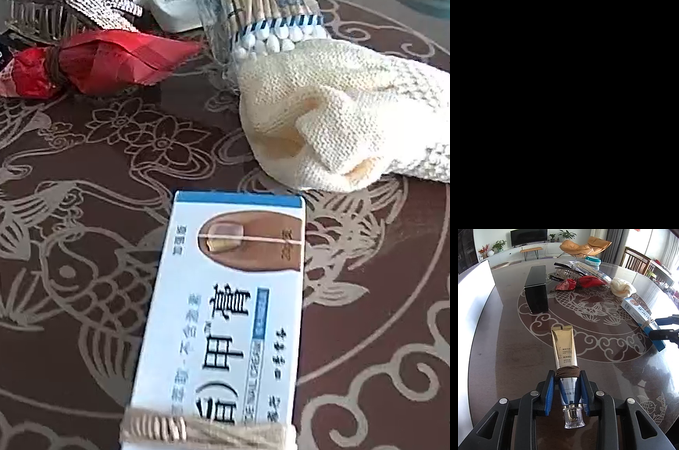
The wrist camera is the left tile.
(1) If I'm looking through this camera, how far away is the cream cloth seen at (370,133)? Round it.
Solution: About 14 centimetres.
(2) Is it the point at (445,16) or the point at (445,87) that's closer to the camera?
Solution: The point at (445,87).
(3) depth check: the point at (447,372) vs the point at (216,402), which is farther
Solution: The point at (447,372).
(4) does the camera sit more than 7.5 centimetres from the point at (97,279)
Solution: Yes.
